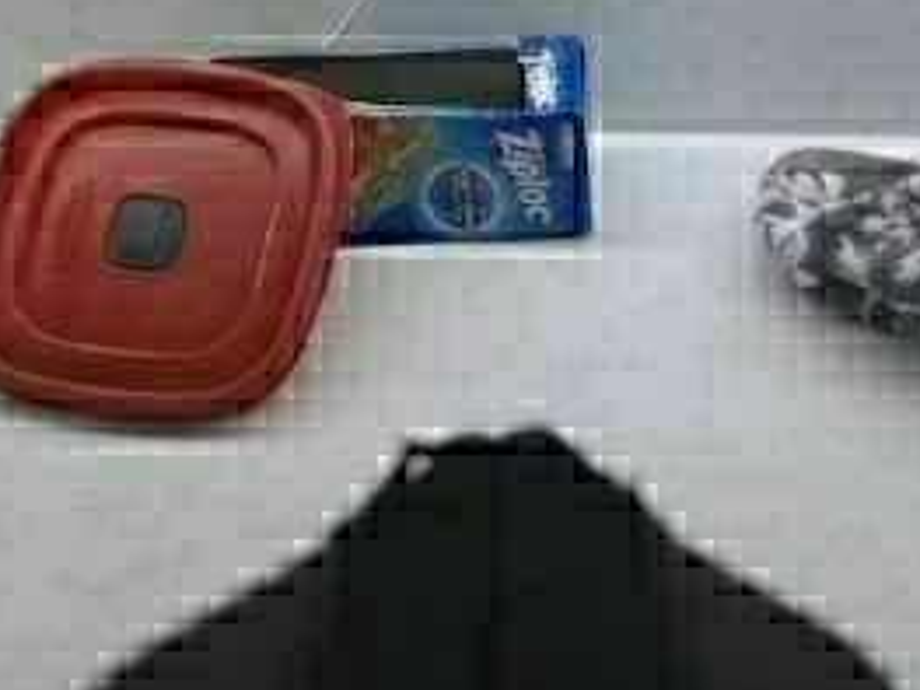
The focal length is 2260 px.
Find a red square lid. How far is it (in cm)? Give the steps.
Location: (159, 208)
Edges: (113, 414), (191, 65)
Size in the image = sqrt((191 - 113)^2 + (414 - 65)^2) = 358 px
Actual size ≈ 13.5 cm
Distance = focal length * actual size / size in the image = 2260 * 13.5 / 358 = 85.2 cm
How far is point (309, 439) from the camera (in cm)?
77.8
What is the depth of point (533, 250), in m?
0.85
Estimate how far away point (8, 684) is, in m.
0.70
